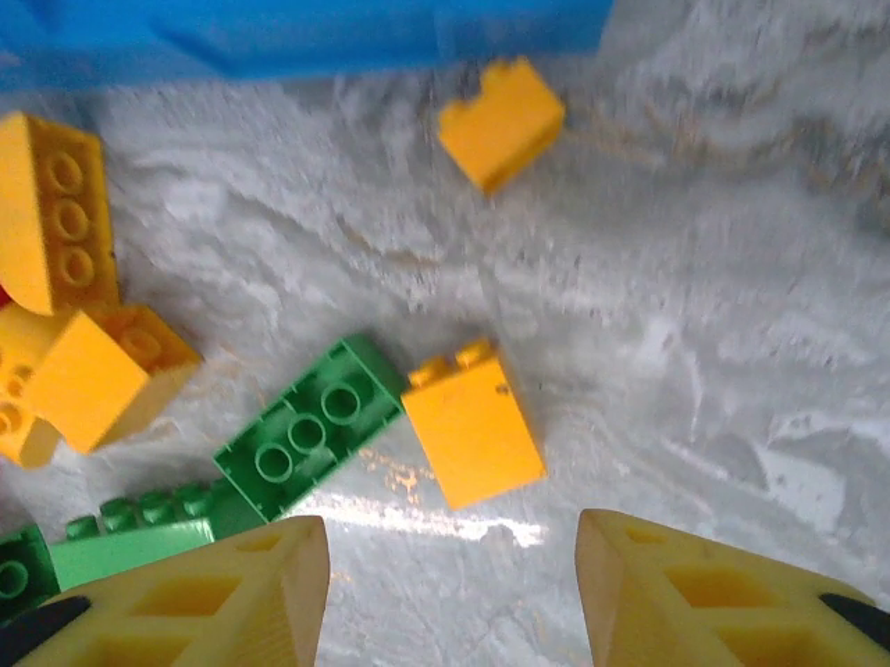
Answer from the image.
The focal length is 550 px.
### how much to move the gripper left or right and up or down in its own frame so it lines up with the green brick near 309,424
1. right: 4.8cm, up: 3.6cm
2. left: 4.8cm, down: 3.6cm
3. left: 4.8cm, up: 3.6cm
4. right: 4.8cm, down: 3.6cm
2

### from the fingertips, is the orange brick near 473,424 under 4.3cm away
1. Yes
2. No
2

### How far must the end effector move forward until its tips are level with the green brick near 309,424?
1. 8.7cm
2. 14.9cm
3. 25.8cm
1

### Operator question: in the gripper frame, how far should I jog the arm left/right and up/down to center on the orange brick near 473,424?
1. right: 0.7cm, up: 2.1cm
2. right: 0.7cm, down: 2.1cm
2

